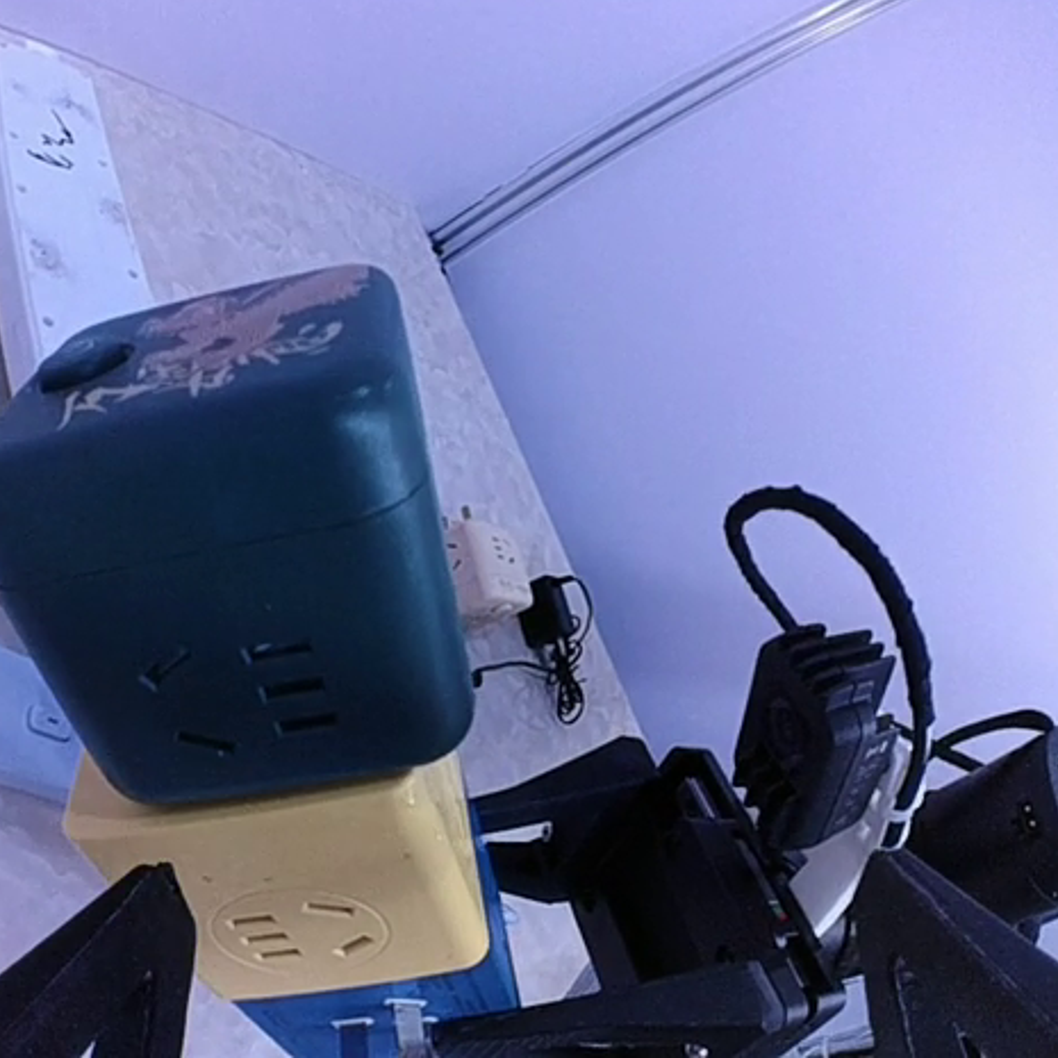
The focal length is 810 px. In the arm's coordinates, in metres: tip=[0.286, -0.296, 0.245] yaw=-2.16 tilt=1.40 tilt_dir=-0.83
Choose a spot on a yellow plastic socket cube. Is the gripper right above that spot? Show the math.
Yellow plastic socket cube: at (328, 888)
Spot straight below the gripper: (236, 962)
Offset right in the image ≈ -0.001 m
Offset up in the image ≈ 0.010 m
Image right, in the arm's axes = (cos(yaw), sin(yaw)) = (cos(-2.16), sin(-2.16)) = (-0.556, -0.831)
Image up, in the arm's axes = (-sin(yaw), cos(yaw)) = (0.831, -0.556)
Move = offset right * image right + offset up * image up = -0.001 * (-0.556, -0.831) + 0.010 * (0.831, -0.556) = (0.009, -0.005) m
Goal = tip + move = (0.286, -0.296) + (0.009, -0.005) = (0.295, -0.301) m
Distance to move = sqrt(0.009^2 + (-0.005)^2) = 0.010 m
Lined up (within 0.02 m)? 0.010 < 0.02, so yes
